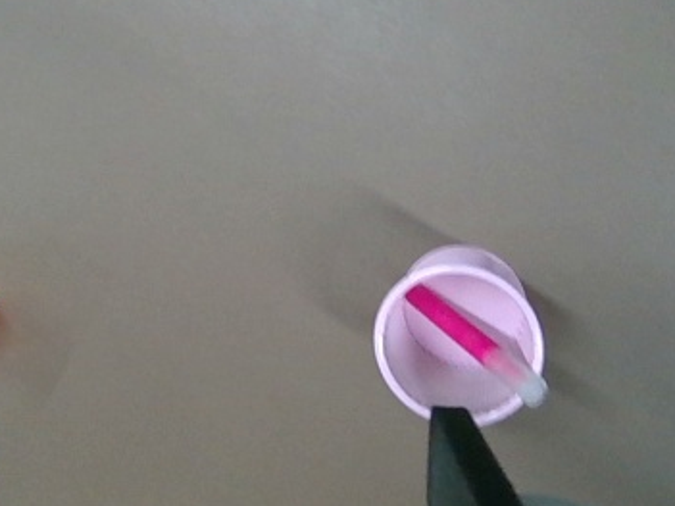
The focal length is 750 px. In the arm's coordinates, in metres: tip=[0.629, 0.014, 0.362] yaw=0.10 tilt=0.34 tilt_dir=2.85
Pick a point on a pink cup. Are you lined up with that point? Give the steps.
Pink cup: at (399, 360)
Going straight down, the gripper lands at: (389, 294)
Error right in the image: about 0.000 m
Error up in the image: about -0.044 m
Image right, in the arm's axes = (cos(yaw), sin(yaw)) = (cos(0.10), sin(0.10)) = (0.995, 0.100)
Image up, in the arm's axes = (-sin(yaw), cos(yaw)) = (-0.100, 0.995)
Move = error right * image right + error up * image up = 0.000 * (0.995, 0.100) + (-0.044) * (-0.100, 0.995) = (0.004, -0.044) m
Target = tip + move = (0.629, 0.014) + (0.004, -0.044) = (0.633, -0.030) m
Length of the move = sqrt(0.004^2 + (-0.044)^2) = 0.044 m
Lined up (within 0.02 m)? 0.044 >= 0.02, so no
